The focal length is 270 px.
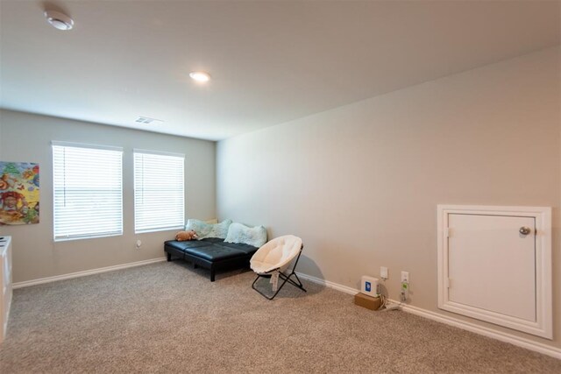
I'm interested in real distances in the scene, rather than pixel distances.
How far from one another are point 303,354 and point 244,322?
29.3 inches

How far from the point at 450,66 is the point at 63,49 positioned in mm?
3245

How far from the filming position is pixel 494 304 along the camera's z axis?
2.37 metres

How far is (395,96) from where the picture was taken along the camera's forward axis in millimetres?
3018

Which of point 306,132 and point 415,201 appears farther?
point 306,132

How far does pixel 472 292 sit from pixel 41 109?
5425 millimetres

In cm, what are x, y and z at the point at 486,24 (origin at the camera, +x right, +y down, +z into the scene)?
(141, -111, 184)

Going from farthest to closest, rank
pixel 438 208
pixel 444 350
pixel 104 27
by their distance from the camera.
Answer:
pixel 438 208, pixel 444 350, pixel 104 27

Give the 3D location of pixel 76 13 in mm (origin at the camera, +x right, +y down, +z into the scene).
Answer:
(-1283, -1093, 1698)

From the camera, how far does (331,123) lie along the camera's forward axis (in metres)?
3.66

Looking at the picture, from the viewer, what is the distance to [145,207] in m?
4.87

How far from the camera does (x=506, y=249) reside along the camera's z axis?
2.31m

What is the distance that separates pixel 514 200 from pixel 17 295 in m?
5.51

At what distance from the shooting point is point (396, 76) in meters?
2.64

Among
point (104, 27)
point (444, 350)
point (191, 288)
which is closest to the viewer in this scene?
point (104, 27)

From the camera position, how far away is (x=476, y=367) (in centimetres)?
200

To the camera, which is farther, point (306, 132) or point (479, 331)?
point (306, 132)

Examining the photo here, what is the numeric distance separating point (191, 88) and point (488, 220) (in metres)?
3.16

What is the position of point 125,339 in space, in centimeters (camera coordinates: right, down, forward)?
(-137, 135, 238)

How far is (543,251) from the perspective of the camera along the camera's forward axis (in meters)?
2.12

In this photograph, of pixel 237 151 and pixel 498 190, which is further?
pixel 237 151

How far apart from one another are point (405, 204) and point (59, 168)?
4.78 meters

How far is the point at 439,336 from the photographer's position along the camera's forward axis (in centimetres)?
240
